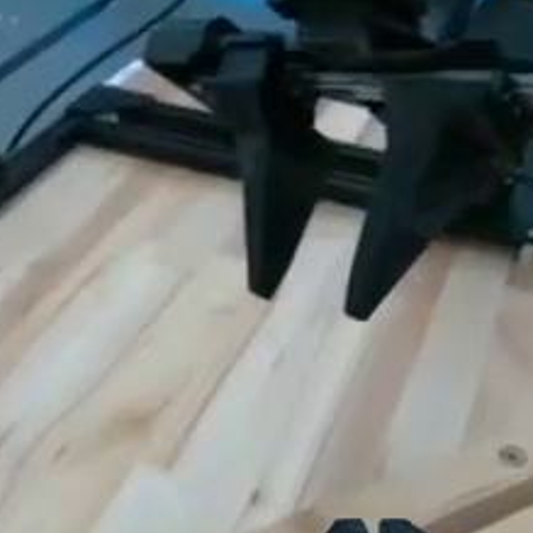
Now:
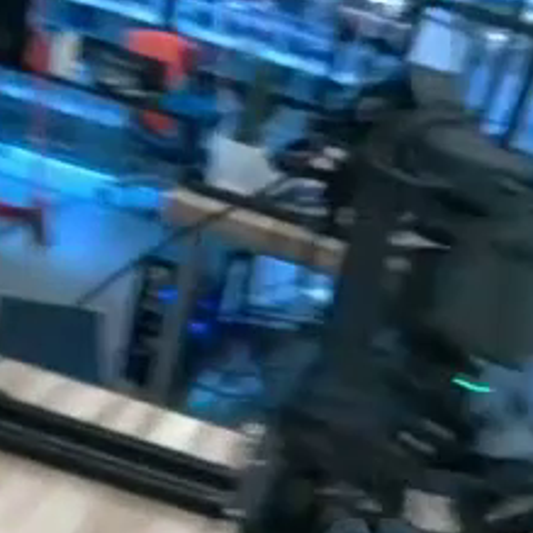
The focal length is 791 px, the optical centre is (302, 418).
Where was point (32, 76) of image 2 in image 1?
out of view
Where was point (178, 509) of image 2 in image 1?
[342, 206]
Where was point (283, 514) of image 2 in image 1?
[462, 201]
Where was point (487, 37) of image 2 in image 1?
out of view
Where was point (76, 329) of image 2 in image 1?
hidden
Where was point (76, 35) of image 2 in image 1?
out of view
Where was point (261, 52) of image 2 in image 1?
out of view
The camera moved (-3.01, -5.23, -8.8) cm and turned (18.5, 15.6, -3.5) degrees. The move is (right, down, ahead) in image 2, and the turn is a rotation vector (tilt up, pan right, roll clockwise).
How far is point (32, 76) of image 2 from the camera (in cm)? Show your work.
Match in image 1: out of view, so can't triangulate
Depth ≈ 462.2 cm
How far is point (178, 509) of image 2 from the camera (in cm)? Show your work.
Match in image 1: (342, 206)
Lens distortion: small
Without the rotation = (342, 206) rotated by (-18.5, -15.6, 3.5) degrees = (129, 462)
Disparity in x = 129 - 178 = -49 px
Pixels from centre = 129 - 302 = -173 px
Depth = (focal length × move right - pixels from centre × move ahead) / disparity = (791 × (-3.01) - (-173) × (-8.8)) / (-49) = (-2380.91 - 1522.4) / (-49) = -3903.31 / (-49) = 79.7 cm
